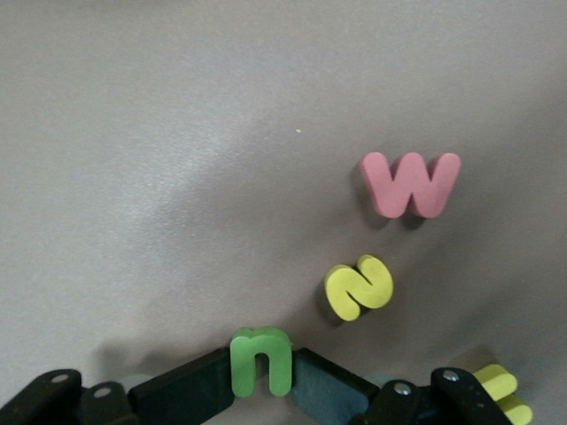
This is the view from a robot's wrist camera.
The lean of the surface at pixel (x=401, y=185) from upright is 89°.
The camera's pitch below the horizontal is 87°.
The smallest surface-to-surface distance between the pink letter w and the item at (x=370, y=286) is 0.015 metres.
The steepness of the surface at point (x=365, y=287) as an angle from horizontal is 4°.
